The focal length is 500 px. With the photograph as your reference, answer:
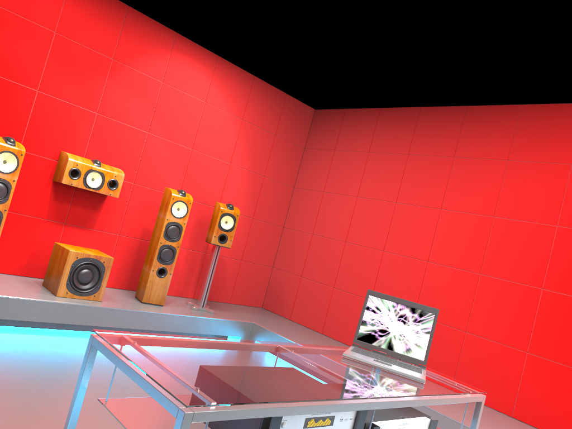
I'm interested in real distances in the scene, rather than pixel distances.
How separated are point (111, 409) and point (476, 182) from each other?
12.3ft

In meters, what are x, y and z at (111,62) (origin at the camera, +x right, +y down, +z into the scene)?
(-1.53, -1.34, 4.35)

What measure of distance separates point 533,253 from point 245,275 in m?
3.04

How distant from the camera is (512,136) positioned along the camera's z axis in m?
4.24

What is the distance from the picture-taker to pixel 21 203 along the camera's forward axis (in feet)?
13.2

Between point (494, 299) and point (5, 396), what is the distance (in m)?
3.48

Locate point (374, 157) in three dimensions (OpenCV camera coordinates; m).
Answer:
(0.94, -0.61, 5.25)

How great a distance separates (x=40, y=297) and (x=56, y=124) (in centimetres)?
146

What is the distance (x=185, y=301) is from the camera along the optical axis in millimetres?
4995

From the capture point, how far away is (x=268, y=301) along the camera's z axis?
589 cm

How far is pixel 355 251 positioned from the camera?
5.15m

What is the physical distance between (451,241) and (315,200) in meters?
1.77

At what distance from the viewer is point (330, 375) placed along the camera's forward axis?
170cm

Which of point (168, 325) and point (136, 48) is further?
point (136, 48)

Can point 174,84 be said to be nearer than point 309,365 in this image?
No

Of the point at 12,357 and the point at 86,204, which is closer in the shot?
the point at 12,357

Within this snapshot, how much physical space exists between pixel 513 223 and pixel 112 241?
352 centimetres

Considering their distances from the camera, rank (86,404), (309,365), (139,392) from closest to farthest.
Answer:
(309,365)
(86,404)
(139,392)

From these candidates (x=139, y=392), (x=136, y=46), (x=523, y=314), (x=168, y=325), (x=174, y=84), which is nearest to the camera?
(x=139, y=392)

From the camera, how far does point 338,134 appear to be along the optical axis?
18.7 feet

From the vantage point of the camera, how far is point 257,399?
1253 millimetres

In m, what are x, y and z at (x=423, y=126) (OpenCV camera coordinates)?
(1.36, -0.87, 4.91)

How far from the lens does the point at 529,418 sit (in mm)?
3665
